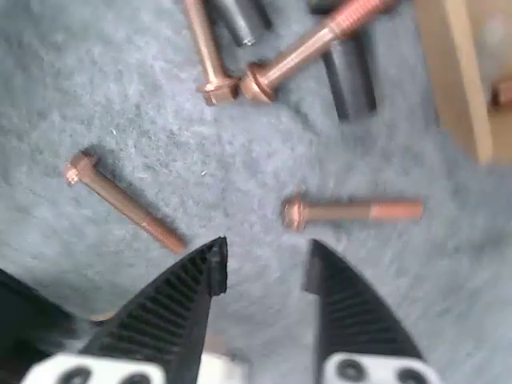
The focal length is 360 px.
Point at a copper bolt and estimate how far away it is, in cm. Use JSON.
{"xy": [81, 170], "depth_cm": 19.0}
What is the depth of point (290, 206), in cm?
19.8
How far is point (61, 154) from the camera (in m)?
0.193
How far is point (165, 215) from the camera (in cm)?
20.5
